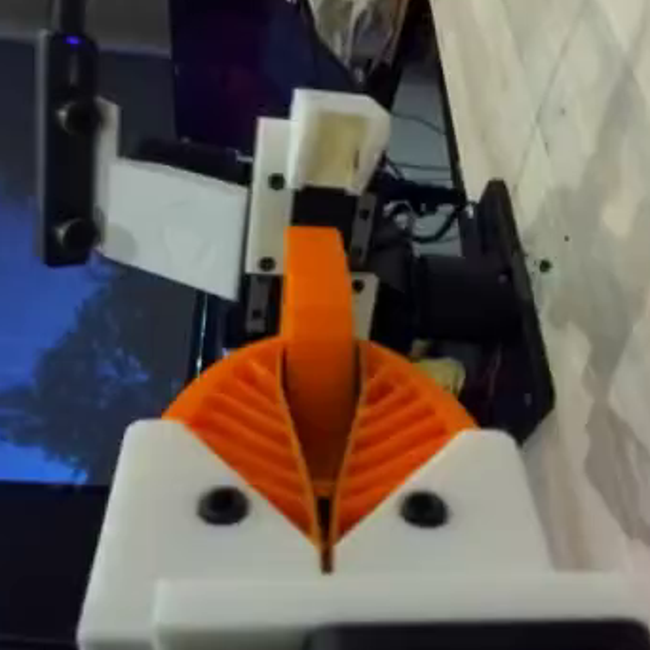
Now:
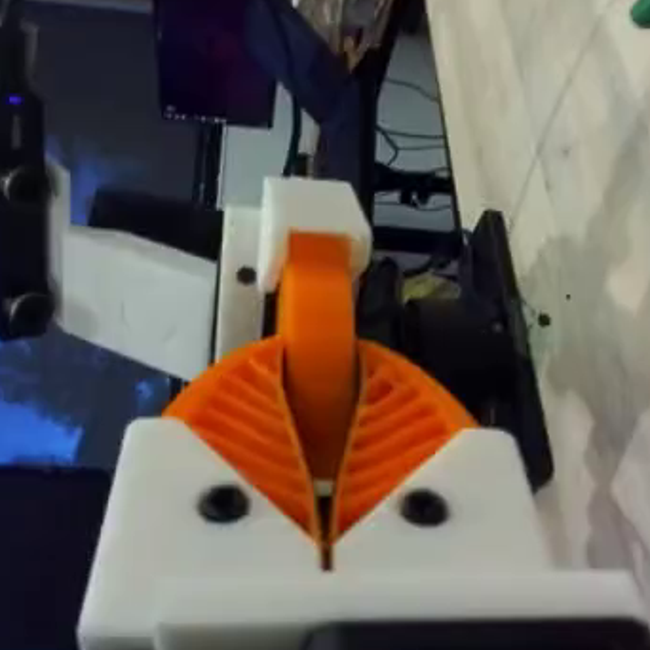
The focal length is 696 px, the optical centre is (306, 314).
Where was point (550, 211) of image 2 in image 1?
[549, 167]
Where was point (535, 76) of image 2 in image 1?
[534, 53]
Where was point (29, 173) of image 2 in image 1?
[82, 107]
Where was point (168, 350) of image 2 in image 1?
[202, 269]
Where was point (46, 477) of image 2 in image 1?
[58, 494]
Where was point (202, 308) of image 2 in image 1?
[235, 223]
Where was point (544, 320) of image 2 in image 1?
[545, 265]
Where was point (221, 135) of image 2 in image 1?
hidden
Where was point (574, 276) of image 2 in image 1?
[572, 219]
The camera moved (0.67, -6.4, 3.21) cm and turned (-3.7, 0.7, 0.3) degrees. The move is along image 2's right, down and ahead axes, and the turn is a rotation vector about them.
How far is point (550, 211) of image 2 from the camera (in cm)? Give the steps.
In image 1: (549, 167)
Lens distortion: small
Without the rotation = (549, 167) rotated by (3.7, -0.7, -0.3) degrees = (542, 119)
Shift in y = 119 − 211 = -92 px
Pixels from centre = 119 − 314 = -195 px
Depth = (focal length × move down − pixels from centre × move ahead) / shift = (696 × (-6.4) − (-195) × 3.21) / (-92) = (-4454.4 − (-625.95)) / (-92) = -3828.45 / (-92) = 41.6 cm
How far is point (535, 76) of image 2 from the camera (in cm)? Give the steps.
In image 1: (534, 53)
Lens distortion: small
Without the rotation = (534, 53) rotated by (3.7, -0.7, -0.3) degrees = (529, 0)
Shift in y = 0 − 76 = -76 px
Pixels from centre = 0 − 314 = -314 px
Depth = (focal length × move down − pixels from centre × move ahead) / shift = (696 × (-6.4) − (-314) × 3.21) / (-76) = (-4454.4 − (-1007.94)) / (-76) = -3446.46 / (-76) = 45.3 cm
